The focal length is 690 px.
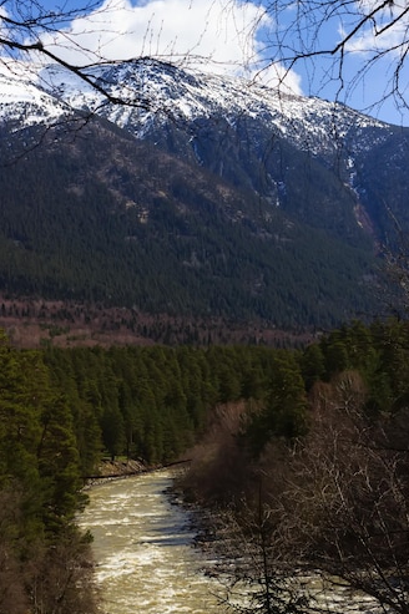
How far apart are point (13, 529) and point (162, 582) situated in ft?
22.4

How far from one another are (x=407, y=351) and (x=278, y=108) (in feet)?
4.76

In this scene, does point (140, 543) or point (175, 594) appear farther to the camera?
point (140, 543)

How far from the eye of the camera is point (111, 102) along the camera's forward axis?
259 centimetres

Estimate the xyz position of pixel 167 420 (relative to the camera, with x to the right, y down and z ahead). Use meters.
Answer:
(-3.59, 11.06, 66.95)

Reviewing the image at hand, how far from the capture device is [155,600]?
22.6 m

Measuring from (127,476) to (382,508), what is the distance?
57.0 meters

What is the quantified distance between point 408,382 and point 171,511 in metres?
37.9

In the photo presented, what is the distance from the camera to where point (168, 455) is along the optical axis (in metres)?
64.8

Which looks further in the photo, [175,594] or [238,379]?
[238,379]

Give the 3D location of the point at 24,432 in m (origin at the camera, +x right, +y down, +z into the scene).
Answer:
(-7.13, 4.98, 27.10)

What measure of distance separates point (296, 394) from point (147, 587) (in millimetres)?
14250

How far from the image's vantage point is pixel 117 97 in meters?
2.62

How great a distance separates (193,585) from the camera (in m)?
24.2

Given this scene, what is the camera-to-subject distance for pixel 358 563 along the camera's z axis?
11.5ft

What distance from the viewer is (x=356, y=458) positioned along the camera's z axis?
13.3 ft

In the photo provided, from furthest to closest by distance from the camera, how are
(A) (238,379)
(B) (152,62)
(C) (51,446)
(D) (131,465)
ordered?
(A) (238,379)
(D) (131,465)
(C) (51,446)
(B) (152,62)

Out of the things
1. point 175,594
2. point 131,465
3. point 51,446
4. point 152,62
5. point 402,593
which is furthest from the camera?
point 131,465

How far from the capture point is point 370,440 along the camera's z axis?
3764 millimetres

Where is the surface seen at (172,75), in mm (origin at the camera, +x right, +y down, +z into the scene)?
(-143, -1045, 3078)

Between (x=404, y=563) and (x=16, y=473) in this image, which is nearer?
(x=404, y=563)

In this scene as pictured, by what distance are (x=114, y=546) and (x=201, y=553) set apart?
4.05 m

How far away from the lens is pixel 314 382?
43.5 meters
